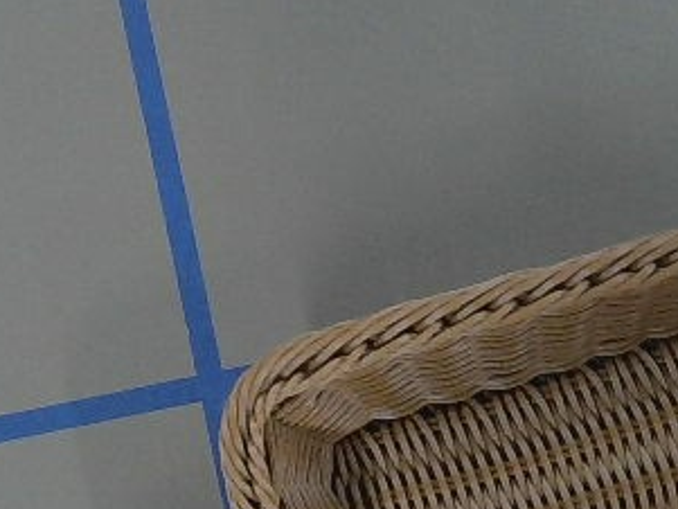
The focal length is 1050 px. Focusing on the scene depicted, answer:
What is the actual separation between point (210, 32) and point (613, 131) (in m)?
0.16

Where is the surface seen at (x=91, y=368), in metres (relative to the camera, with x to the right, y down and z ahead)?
(-0.094, 0.043, 0.389)

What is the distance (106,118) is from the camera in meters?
0.41

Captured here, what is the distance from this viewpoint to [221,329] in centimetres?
39.6

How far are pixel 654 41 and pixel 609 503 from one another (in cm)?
18.0

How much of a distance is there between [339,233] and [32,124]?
12.7cm

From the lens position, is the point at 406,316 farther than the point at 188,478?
No

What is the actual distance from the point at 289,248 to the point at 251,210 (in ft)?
0.07

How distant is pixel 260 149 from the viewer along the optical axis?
0.41 meters

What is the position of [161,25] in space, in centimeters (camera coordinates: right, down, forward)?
(-7.0, -8.9, 41.6)

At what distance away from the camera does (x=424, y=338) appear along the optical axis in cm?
33.3

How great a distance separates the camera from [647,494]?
38.1 centimetres

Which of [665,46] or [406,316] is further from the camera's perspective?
[665,46]

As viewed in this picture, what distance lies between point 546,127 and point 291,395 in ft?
0.53

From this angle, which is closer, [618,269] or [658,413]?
[618,269]

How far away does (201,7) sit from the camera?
1.373ft

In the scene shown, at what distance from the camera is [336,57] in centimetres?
41.9

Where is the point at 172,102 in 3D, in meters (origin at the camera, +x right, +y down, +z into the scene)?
(-0.065, -0.059, 0.411)

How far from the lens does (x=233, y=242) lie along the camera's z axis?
0.40 m

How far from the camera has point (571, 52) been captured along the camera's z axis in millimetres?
427

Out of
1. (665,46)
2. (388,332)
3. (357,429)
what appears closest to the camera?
(388,332)

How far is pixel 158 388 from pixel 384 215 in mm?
109

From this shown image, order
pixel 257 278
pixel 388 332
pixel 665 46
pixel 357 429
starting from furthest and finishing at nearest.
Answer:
pixel 665 46 > pixel 257 278 > pixel 357 429 > pixel 388 332
